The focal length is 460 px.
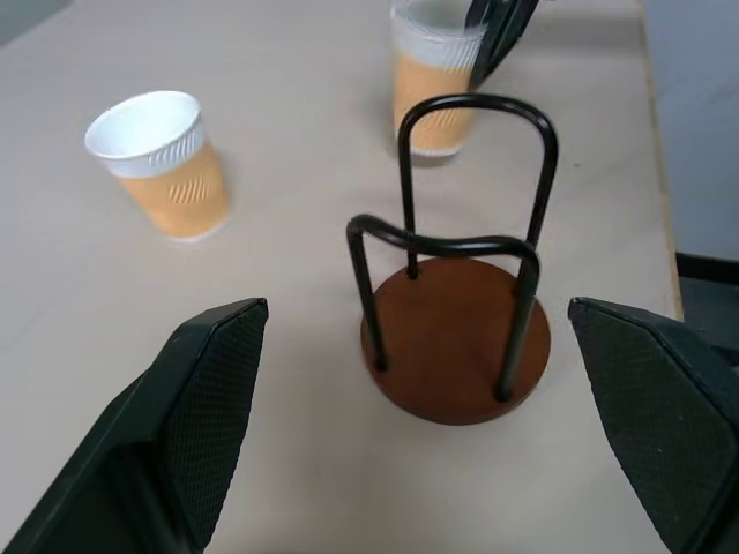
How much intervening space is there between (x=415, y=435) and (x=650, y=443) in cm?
16.6

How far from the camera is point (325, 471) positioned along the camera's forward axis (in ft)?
0.718

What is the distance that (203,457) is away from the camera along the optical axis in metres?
0.069

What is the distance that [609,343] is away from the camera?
0.087 meters

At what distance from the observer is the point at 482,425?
0.230 metres

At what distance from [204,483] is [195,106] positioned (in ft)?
0.941

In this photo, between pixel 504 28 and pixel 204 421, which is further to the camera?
pixel 504 28

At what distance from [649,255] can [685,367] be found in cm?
26.1

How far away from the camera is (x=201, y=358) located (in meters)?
0.070

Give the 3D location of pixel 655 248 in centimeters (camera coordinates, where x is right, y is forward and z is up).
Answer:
(18.6, 29.3, 2.0)

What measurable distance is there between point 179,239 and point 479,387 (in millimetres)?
241

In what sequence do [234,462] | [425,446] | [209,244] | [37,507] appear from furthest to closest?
[209,244] → [425,446] → [234,462] → [37,507]

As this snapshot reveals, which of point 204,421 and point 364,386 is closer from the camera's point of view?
point 204,421

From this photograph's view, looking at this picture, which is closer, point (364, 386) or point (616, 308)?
point (616, 308)

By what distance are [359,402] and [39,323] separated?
0.234m

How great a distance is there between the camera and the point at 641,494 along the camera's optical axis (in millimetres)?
76

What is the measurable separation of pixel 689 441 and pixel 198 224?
1.057 ft

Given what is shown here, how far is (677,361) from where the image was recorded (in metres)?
0.068

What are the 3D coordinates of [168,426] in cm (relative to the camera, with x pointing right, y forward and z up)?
(-2.7, 6.0, -2.0)

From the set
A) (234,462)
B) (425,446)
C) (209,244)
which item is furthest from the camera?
(209,244)

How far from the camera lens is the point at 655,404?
0.073 m

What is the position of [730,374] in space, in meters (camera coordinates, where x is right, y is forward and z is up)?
(0.054, 0.067, -0.014)

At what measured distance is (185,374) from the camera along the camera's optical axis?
0.066 m
